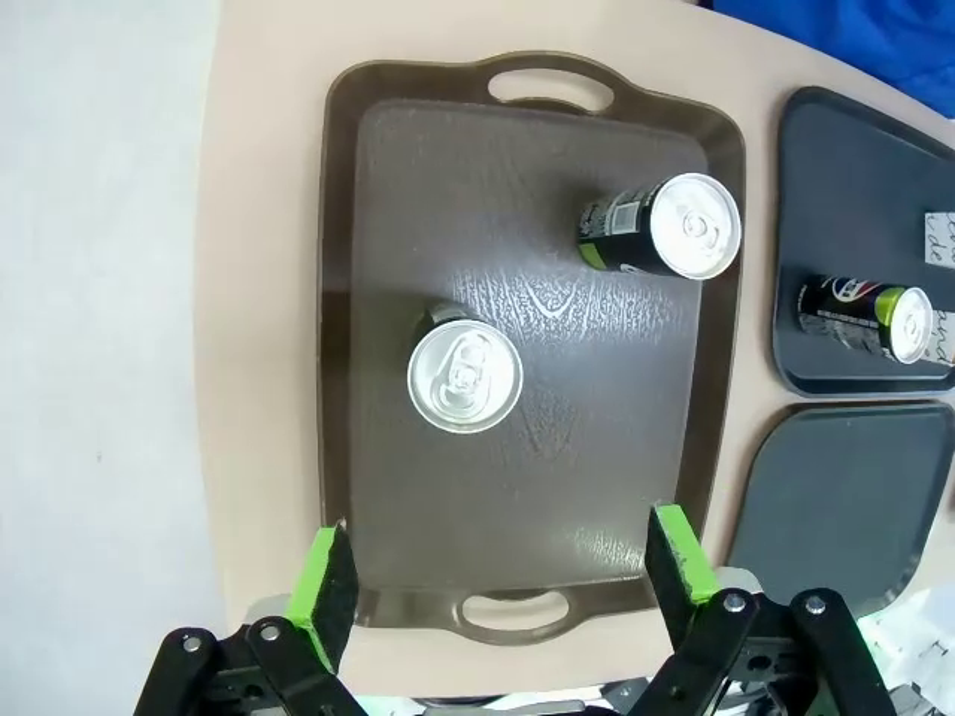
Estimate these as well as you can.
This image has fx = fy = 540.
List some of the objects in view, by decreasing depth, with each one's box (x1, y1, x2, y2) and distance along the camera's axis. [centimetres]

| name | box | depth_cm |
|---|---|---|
| dark gray tray | [728, 403, 955, 616] | 44.0 |
| dark gray tray | [773, 87, 955, 397] | 37.6 |
| brown serving tray | [318, 52, 745, 644] | 33.7 |
| black soda can | [797, 276, 933, 364] | 27.8 |
| black soda can | [577, 173, 742, 280] | 24.1 |

